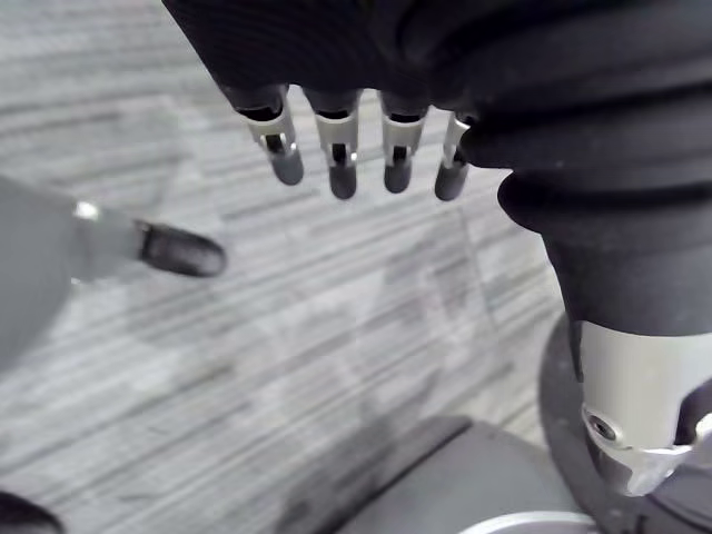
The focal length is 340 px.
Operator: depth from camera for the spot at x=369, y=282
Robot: about 68.1 cm
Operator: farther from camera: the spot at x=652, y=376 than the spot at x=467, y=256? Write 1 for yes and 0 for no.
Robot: 0
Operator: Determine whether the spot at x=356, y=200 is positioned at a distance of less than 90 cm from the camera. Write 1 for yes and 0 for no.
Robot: 1
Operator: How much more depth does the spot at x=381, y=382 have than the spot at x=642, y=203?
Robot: about 63.6 cm
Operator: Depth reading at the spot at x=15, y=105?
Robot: about 44.2 cm
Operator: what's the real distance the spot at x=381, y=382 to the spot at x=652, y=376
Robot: about 65.4 cm
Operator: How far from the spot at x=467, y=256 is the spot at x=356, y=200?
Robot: about 30.8 cm
